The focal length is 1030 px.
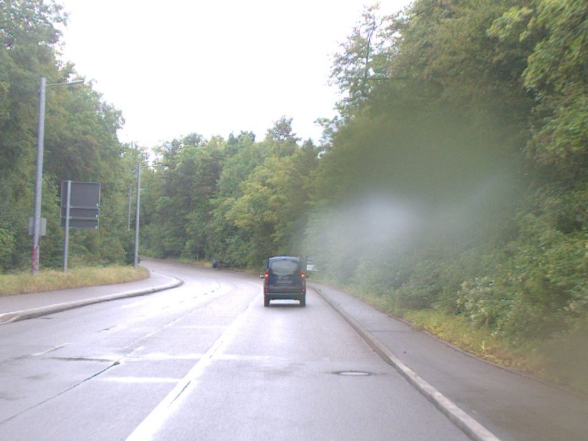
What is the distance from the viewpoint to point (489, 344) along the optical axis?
59.8ft

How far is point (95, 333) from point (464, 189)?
37.9ft

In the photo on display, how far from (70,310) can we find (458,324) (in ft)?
50.5

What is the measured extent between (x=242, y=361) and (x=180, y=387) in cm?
388

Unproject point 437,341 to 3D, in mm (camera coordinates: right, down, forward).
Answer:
(2953, 2367, 21069)

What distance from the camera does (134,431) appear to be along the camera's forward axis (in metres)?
9.83

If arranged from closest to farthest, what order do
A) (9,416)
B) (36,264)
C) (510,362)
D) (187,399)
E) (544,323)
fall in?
(9,416)
(187,399)
(510,362)
(544,323)
(36,264)

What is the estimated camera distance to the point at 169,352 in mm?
19095

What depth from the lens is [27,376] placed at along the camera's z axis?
1454 centimetres

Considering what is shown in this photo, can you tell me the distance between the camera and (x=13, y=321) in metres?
27.6

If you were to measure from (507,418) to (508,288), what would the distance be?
996 cm

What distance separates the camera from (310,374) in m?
15.5

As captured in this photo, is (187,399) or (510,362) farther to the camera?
(510,362)

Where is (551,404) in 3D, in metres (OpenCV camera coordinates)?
(2.86, 1.95, 11.36)

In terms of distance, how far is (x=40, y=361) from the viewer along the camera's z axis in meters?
16.9

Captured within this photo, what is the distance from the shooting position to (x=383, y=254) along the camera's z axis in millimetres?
43593

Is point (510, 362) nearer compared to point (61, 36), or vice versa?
point (510, 362)

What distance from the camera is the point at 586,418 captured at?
1019 centimetres

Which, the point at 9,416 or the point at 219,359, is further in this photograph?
the point at 219,359

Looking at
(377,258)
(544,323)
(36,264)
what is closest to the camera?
(544,323)

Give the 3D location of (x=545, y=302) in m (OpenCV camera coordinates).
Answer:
(4.30, 1.33, 17.56)

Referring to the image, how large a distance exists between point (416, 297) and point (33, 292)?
16.8 m

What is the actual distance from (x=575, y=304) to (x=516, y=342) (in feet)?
12.2
